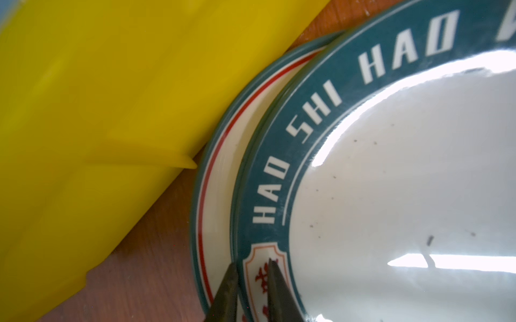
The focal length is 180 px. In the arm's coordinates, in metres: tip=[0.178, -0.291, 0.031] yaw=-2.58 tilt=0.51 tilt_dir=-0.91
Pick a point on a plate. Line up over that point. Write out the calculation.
Plate: pixel (375, 188)
Where the gripper would land: (252, 269)
Error right in the image ≈ 0.068 m
Error up in the image ≈ 0.040 m
Image right, in the arm's axes = (cos(yaw), sin(yaw)) = (cos(-2.58), sin(-2.58)) = (-0.846, -0.533)
Image up, in the arm's axes = (-sin(yaw), cos(yaw)) = (0.533, -0.846)
Move = error right * image right + error up * image up = 0.068 * (-0.846, -0.533) + 0.040 * (0.533, -0.846) = (-0.036, -0.070) m
Goal = tip + move = (0.178, -0.291) + (-0.036, -0.070) = (0.142, -0.361) m
Distance to move = sqrt((-0.036)^2 + (-0.070)^2) = 0.079 m
Lined up before the move (within 0.02 m)? 0.079 >= 0.02, so no
